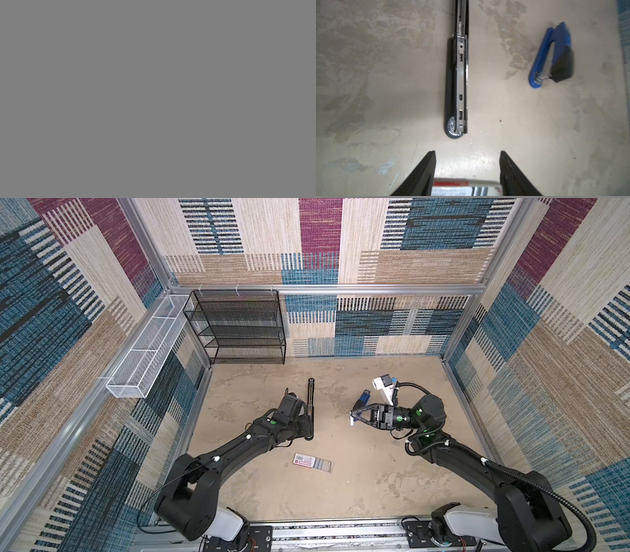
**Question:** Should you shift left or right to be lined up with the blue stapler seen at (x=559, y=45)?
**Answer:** Right

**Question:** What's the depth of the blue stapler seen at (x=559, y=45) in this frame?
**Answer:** Around 21.9cm

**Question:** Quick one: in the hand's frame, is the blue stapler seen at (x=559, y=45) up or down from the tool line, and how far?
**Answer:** Up 7.2cm

